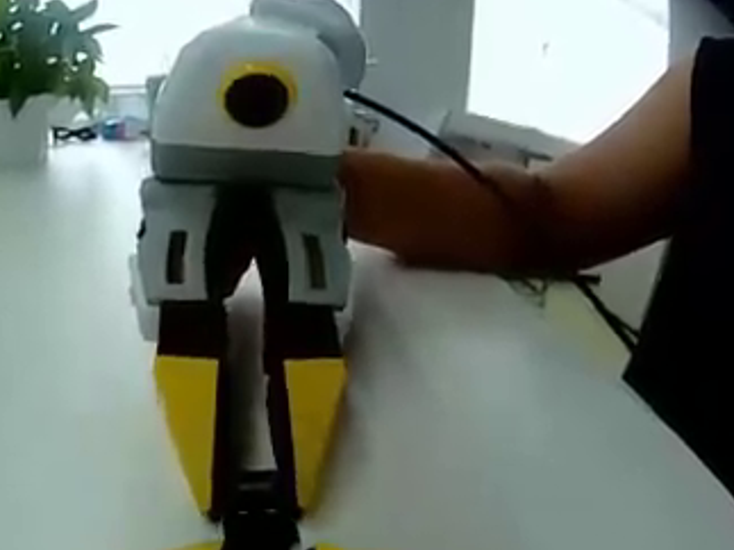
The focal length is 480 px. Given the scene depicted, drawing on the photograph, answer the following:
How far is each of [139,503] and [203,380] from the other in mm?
46

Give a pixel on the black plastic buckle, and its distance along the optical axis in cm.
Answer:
(257, 521), 12.7 cm

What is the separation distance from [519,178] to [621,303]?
2.57 m

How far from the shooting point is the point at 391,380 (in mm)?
224

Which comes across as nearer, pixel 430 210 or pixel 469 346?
pixel 469 346

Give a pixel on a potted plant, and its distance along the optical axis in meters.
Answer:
(28, 60), 0.597 meters

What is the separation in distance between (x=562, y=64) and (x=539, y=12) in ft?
1.08

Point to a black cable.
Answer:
(419, 128)

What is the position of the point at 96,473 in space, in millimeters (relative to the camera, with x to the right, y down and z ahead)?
(-89, 67, 134)

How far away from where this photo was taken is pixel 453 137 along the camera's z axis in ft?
8.21

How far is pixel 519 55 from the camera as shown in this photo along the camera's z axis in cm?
243.7

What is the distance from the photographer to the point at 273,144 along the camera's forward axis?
0.17m

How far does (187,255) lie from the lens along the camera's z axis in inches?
6.70

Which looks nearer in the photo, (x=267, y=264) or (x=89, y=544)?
(x=89, y=544)

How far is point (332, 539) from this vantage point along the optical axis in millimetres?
131

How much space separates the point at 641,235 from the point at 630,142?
0.248 feet

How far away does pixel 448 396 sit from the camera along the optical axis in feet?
0.71

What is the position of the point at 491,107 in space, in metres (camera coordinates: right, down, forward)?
(0.723, -0.918, 2.511)

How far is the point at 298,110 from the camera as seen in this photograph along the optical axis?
173 millimetres

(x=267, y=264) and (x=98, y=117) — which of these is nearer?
(x=267, y=264)
